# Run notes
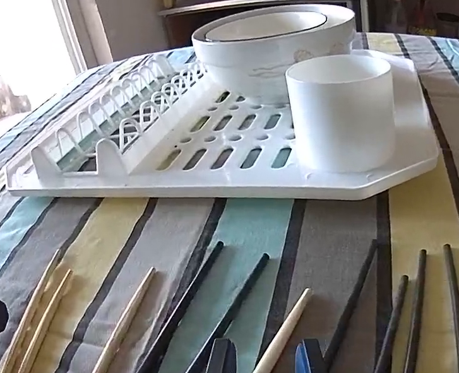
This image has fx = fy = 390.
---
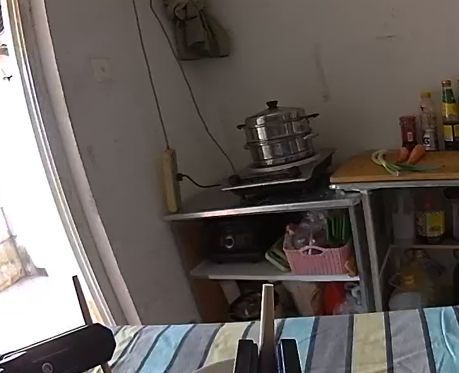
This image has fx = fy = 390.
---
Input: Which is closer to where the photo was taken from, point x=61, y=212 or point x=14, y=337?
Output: Point x=61, y=212.
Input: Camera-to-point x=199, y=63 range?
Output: 171.6 cm.
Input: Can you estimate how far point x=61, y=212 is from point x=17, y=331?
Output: 171.2 cm.
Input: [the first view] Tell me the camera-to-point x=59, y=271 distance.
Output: 23.1 cm.
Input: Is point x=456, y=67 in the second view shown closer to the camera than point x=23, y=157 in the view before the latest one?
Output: No.
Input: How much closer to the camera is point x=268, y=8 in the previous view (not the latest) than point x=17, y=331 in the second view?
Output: 193.4 cm.
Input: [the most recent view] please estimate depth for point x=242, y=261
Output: 145.9 cm.
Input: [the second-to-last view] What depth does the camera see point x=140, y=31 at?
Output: 131.1 cm.
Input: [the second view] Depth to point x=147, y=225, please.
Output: 137.6 cm.
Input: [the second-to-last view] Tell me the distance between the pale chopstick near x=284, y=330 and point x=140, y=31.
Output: 135.9 cm.
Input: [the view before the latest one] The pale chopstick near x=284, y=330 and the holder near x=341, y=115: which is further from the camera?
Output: The holder.
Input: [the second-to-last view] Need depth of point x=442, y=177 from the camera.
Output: 23.3 cm.
